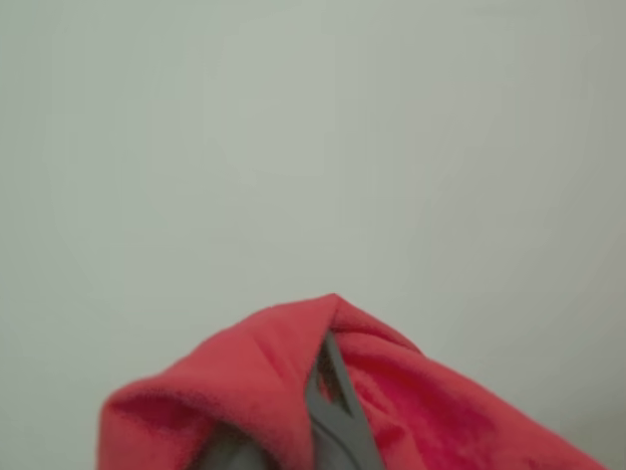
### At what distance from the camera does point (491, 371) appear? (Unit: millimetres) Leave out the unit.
723

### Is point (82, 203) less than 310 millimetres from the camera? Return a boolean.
false

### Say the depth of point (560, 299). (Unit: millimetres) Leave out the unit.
733

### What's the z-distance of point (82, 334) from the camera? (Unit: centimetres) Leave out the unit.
64.2

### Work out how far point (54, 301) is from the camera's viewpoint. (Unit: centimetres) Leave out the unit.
63.8

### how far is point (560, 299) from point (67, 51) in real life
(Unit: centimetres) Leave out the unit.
75.8

